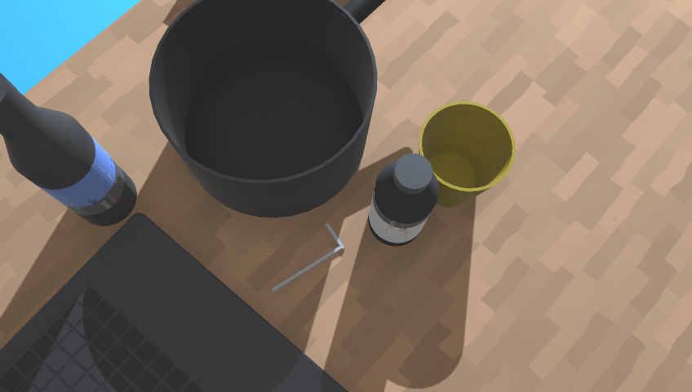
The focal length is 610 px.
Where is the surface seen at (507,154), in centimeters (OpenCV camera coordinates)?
(14.7, -3.8, 55.6)

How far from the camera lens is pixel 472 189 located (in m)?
0.533

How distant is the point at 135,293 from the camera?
57.6 centimetres

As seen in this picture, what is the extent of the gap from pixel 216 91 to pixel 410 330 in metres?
0.321

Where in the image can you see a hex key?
[315, 262]

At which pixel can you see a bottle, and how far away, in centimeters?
[402, 199], 50.0 centimeters

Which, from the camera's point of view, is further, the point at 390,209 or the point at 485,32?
the point at 485,32

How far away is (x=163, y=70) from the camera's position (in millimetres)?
559

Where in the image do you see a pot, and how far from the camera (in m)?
[267,99], 0.651 m

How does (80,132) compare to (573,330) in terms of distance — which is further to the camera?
(573,330)

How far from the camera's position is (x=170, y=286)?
1.901ft

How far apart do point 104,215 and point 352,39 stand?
0.946ft

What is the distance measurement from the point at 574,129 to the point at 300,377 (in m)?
0.385

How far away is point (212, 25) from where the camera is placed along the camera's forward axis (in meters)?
0.596

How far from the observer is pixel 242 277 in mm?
596

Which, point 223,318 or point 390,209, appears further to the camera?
point 223,318

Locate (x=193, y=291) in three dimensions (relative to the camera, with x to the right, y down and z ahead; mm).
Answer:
(-144, 90, 578)

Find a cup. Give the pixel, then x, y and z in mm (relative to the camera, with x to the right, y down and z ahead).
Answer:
(466,150), at (123, -46, 624)

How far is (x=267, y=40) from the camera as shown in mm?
652

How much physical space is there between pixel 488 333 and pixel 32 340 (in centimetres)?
42.6

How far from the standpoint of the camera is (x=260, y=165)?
62.8 centimetres
